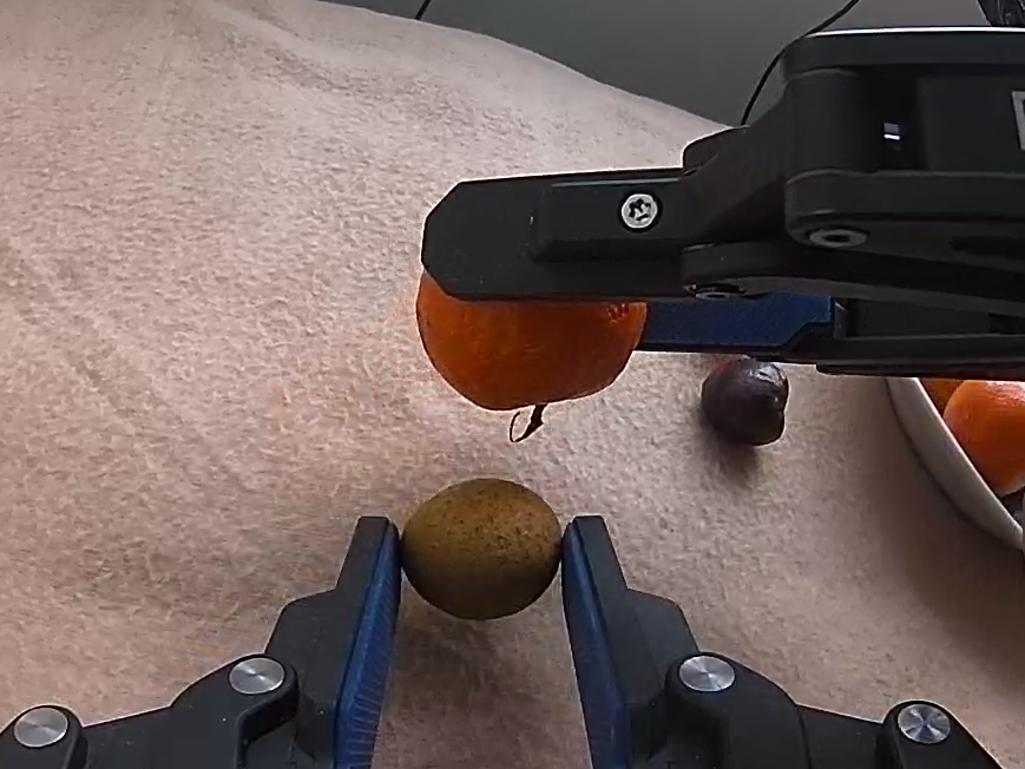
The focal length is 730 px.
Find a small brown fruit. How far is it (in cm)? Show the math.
Location: (479, 544)
Edges: (481, 479), (481, 618)
Apparent size = 618 - 479 = 139 px
Physical size ~ 2.3 cm
Depth = focal length * physical size / apparent size = 730 * 2.3 / 139 = 12.1 cm
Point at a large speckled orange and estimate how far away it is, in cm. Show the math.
Location: (498, 352)
Edges: (419, 335), (625, 364)
Apparent size = sqrt((625 - 419)**2 + (364 - 335)**2) = 208 px
Physical size ~ 3.6 cm
Depth = focal length * physical size / apparent size = 730 * 3.6 / 208 = 12.6 cm
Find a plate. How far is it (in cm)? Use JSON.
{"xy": [938, 448], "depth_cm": 18.1}
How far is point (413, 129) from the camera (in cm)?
22.6
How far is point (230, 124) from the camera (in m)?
0.196
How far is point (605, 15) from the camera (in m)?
0.413
